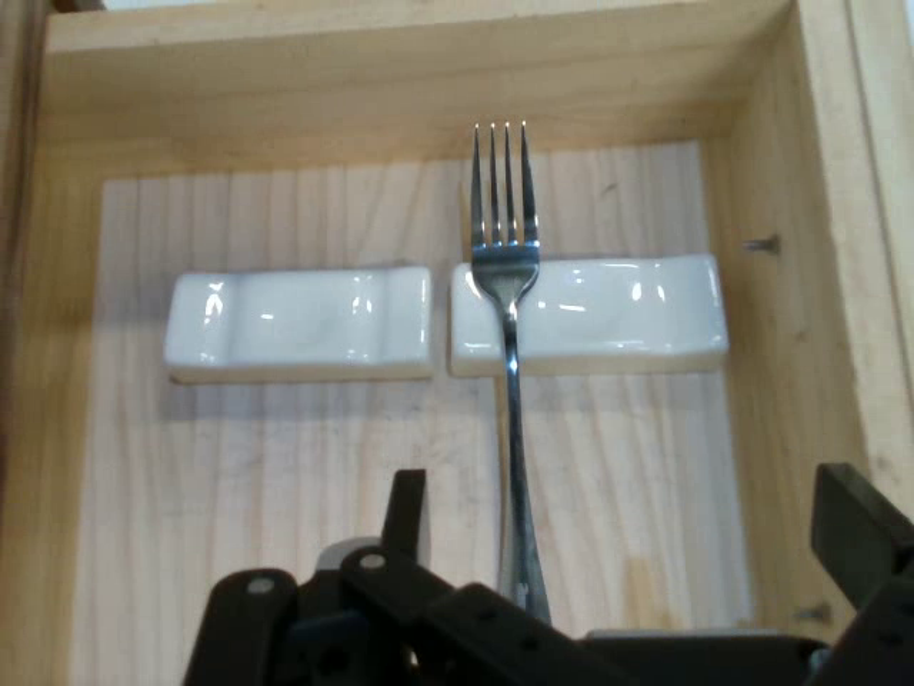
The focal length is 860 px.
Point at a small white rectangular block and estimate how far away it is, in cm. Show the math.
Pixel: (344, 325)
Edges: (168, 329), (431, 322)
Apparent span = √((431 − 168)² + (329 − 322)²) = 263 px
Physical span ≈ 10.3 cm
Depth = focal length × physical span ÷ apparent span = 860 × 10.3 ÷ 263 = 33.7 cm
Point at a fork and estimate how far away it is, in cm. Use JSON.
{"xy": [506, 265], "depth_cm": 33.2}
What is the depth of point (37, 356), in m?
0.355
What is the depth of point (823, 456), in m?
0.267
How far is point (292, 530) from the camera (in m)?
0.335
